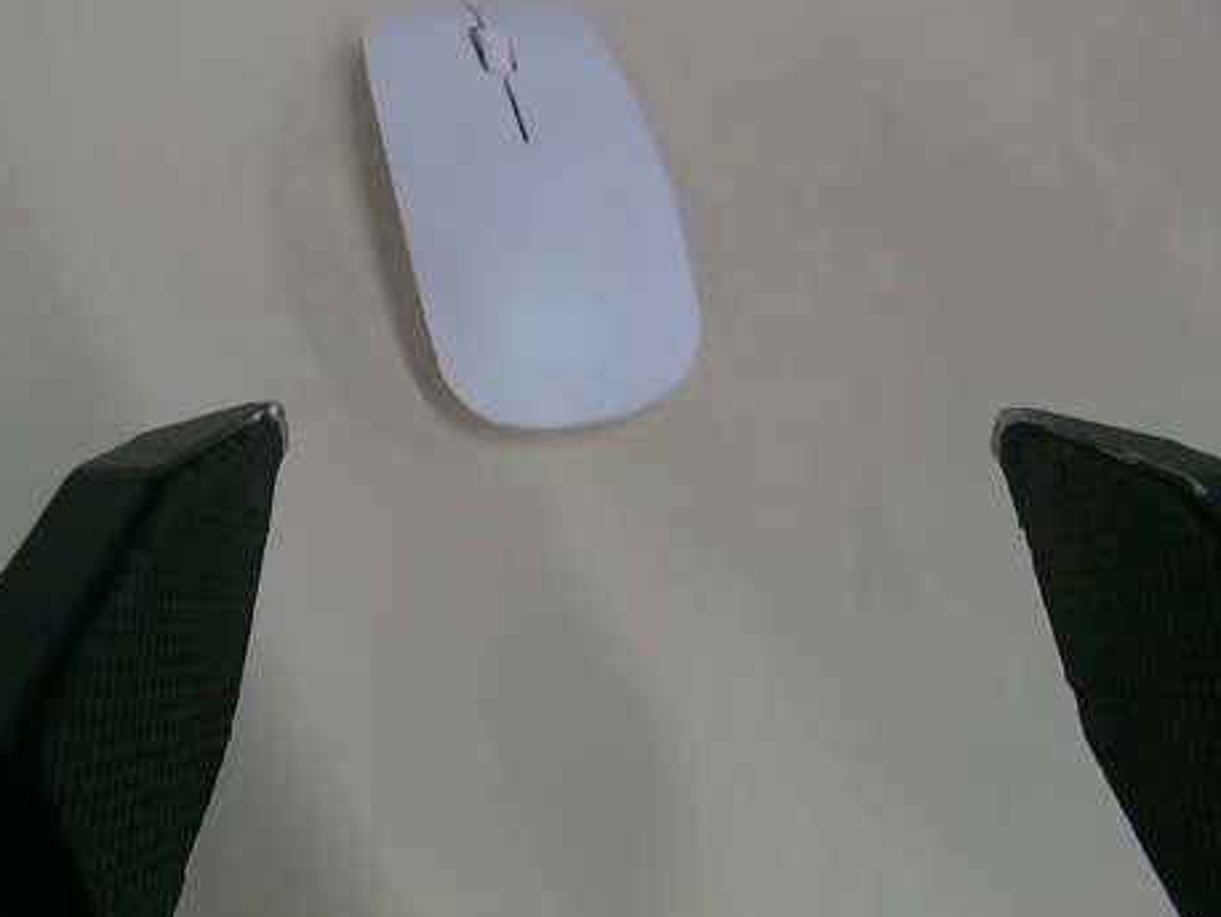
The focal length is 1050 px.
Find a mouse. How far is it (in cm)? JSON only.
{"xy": [531, 187], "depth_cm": 21.6}
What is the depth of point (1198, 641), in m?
0.071
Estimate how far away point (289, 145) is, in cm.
22.7
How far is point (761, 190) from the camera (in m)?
0.239
